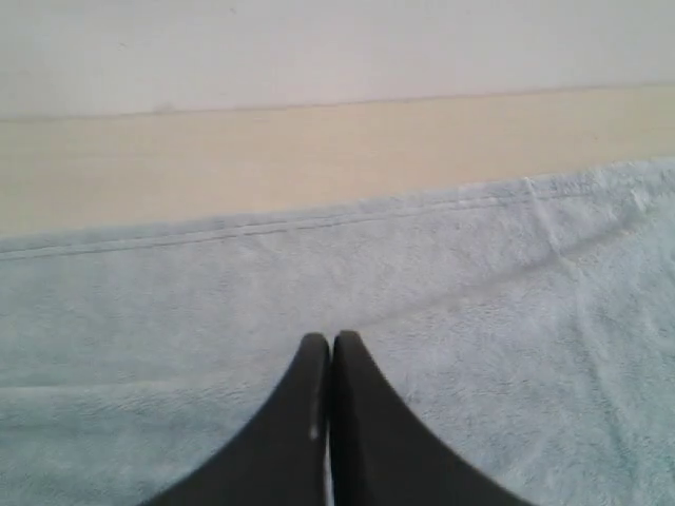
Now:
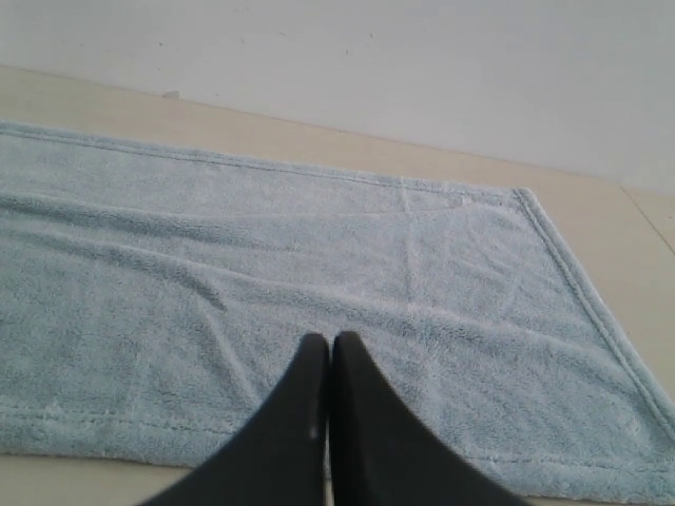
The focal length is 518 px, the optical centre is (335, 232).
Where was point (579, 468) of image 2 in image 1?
out of view
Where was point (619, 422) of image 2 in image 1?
out of view
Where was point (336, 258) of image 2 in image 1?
[480, 402]
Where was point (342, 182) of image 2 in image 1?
[441, 217]
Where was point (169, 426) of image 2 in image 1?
out of view
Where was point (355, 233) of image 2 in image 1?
[494, 330]
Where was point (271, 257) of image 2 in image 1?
hidden
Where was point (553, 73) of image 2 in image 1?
out of view
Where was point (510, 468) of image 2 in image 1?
out of view
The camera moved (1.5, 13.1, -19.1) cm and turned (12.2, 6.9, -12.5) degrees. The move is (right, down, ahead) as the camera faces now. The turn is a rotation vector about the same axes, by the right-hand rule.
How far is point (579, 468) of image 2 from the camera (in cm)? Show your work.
In image 1: out of view, so can't triangulate
Depth: about 31.4 cm
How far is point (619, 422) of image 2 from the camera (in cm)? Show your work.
In image 1: out of view, so can't triangulate
Depth: about 34.8 cm
